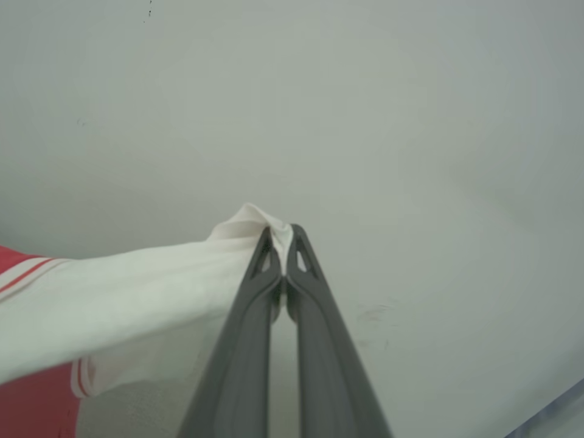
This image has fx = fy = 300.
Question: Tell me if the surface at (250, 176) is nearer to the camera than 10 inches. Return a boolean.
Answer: false

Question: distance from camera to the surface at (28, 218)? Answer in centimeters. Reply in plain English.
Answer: Measured from the camera, the surface at (28, 218) is 64.9 centimeters away.

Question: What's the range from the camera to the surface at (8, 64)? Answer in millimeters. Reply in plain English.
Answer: The surface at (8, 64) has a depth from the camera of 529 millimeters.

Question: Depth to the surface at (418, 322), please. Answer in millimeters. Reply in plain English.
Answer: The estimated depth of the surface at (418, 322) from the camera is 683 millimeters.

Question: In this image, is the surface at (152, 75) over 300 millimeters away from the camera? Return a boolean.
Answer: true

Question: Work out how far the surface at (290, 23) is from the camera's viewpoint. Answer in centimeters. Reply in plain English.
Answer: The camera sees the surface at (290, 23) at a depth of 48.8 centimeters.

